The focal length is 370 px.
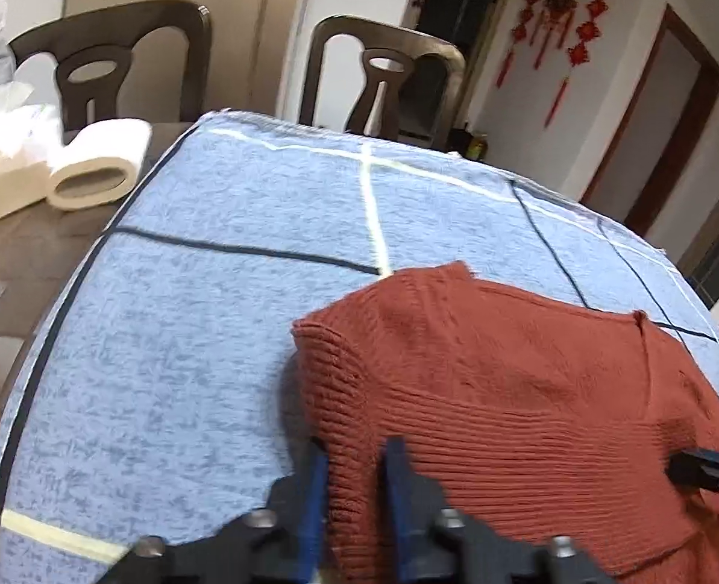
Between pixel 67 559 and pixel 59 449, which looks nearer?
pixel 67 559

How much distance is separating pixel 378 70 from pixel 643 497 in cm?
97.3

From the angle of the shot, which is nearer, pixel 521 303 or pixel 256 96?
pixel 521 303

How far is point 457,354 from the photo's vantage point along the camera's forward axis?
0.166 metres

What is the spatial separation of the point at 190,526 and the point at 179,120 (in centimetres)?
59.2

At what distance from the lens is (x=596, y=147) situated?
6.116 ft

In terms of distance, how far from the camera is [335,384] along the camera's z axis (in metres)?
0.120

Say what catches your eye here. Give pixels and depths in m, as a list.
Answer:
- paper roll [96,168]: 0.211 m

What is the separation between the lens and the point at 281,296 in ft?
0.572

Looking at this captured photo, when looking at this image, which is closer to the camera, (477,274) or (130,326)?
(130,326)

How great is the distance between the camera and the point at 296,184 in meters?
0.264

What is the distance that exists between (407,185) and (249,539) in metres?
0.295

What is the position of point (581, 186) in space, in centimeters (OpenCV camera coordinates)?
(143.3, -74.2, 205.3)

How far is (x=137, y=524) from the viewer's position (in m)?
0.083

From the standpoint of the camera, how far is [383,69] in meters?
0.825

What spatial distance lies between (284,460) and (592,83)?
2.618m

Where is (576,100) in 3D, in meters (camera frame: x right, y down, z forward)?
(1.397, -1.313, 1.899)

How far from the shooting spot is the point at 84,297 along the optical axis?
13.9 cm
